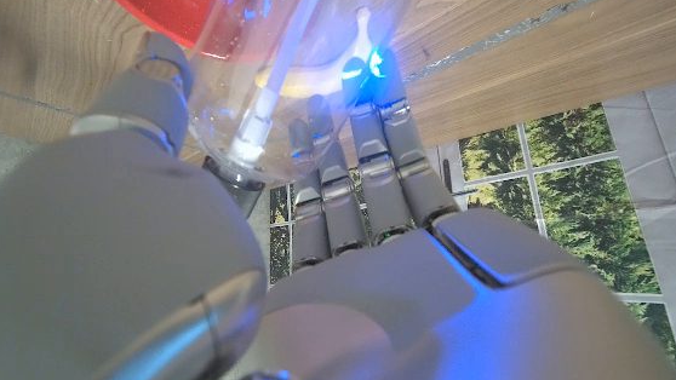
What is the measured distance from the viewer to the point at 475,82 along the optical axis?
0.40 meters

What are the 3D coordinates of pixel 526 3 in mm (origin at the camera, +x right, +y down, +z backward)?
(192, -175, -274)

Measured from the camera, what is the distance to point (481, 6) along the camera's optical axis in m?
0.28

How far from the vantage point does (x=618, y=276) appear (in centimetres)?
40.3

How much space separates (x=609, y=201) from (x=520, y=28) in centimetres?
31.1

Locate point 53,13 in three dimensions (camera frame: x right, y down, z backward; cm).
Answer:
(-30.3, -17.3, -29.0)

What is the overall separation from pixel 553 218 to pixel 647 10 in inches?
11.40

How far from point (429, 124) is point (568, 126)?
0.23m

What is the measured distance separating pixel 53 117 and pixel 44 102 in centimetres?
6.2

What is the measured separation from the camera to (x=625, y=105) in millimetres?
431

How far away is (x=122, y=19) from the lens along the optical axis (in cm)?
29.7

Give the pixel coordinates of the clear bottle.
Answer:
(280, 47)

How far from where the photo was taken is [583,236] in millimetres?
437

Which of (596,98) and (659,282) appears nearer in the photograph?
(659,282)

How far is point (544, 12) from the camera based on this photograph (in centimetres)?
28.5

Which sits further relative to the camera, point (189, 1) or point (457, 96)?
point (457, 96)

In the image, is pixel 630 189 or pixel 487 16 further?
pixel 630 189

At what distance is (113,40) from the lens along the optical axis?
324 mm
